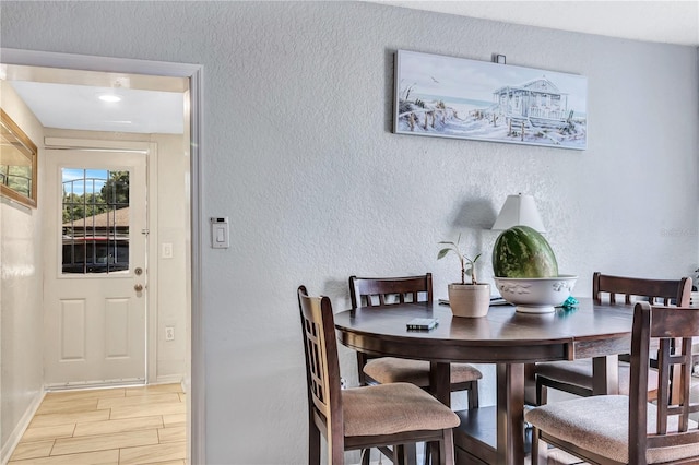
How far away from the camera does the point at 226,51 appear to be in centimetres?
256

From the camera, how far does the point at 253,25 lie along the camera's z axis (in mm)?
2605

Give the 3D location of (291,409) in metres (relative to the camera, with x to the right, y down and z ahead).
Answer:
(-0.27, 0.83, 2.63)

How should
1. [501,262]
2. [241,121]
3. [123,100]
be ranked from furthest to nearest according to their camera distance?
[123,100] → [241,121] → [501,262]

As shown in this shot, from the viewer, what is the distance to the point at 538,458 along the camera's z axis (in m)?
1.86

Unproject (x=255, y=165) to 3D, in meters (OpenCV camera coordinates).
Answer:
(-0.44, -0.31, 2.60)

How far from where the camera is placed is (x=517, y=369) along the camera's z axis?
187 cm

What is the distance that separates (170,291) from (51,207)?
118cm

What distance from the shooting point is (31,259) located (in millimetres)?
3943

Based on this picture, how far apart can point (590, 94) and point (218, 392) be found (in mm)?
2593

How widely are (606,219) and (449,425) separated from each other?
2018 millimetres

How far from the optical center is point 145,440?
10.8ft

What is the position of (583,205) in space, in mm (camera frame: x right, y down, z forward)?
(1342, -153, 3205)

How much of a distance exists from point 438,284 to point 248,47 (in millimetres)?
1496

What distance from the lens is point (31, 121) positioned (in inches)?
160

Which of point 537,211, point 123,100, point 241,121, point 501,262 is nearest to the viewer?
point 501,262

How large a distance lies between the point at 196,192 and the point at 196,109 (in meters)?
0.37

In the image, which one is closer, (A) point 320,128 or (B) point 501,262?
(B) point 501,262

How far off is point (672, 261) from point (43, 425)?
411 cm

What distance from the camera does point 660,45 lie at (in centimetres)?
341

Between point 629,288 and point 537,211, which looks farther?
point 537,211

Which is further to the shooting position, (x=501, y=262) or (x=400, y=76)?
(x=400, y=76)

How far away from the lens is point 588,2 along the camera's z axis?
283 centimetres
